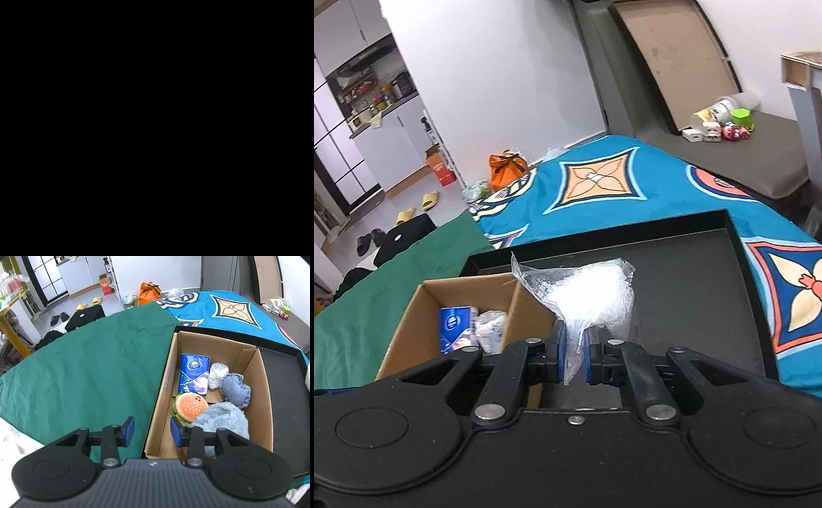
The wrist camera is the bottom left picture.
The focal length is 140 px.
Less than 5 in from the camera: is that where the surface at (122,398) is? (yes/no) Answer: No.
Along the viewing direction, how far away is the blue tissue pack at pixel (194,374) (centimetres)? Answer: Approximately 22.2 cm.
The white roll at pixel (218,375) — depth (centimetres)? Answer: The white roll at pixel (218,375) sits about 21.7 cm away.
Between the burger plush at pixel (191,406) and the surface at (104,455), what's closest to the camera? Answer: The surface at (104,455) is nearer the lens.
